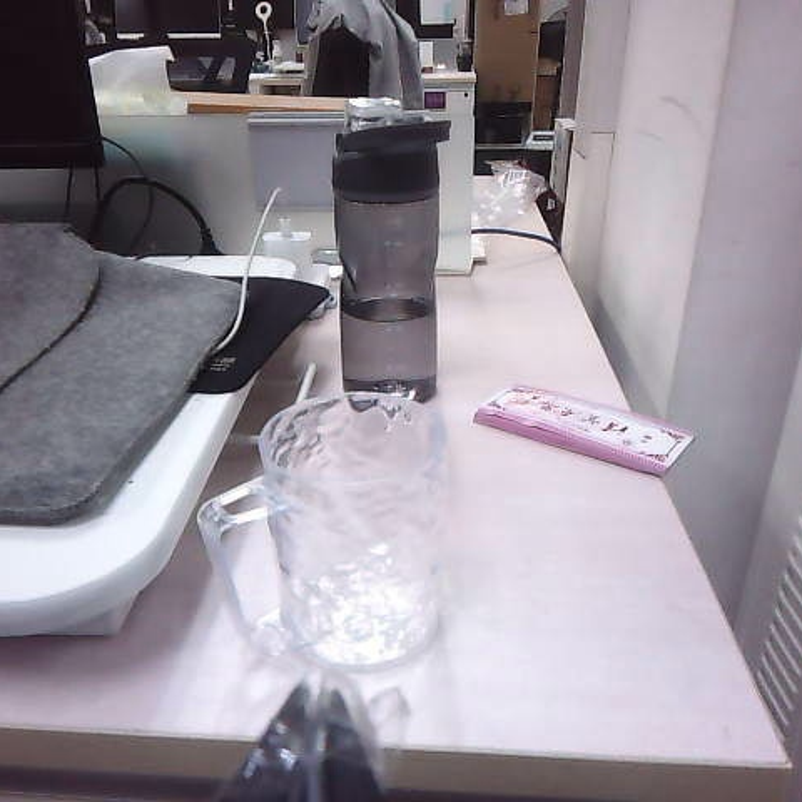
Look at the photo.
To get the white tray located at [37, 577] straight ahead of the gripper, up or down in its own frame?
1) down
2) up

1

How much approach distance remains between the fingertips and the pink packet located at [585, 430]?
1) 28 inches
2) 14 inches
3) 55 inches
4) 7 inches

2

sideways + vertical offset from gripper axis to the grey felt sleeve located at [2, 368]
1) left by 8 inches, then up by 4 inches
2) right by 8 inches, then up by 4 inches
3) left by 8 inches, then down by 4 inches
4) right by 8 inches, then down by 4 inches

3

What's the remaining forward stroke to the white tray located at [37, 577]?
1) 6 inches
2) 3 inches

1

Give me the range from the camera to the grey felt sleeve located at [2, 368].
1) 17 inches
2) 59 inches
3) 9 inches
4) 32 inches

1

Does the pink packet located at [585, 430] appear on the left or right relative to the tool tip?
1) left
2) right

2

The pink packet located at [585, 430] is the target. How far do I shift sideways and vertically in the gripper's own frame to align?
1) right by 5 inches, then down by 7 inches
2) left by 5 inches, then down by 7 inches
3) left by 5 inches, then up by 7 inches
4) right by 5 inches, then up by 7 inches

1

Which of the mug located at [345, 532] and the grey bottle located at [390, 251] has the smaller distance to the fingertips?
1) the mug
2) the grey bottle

1

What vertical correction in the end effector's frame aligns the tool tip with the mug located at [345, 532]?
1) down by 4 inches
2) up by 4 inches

1

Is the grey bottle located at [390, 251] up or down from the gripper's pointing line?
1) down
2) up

1

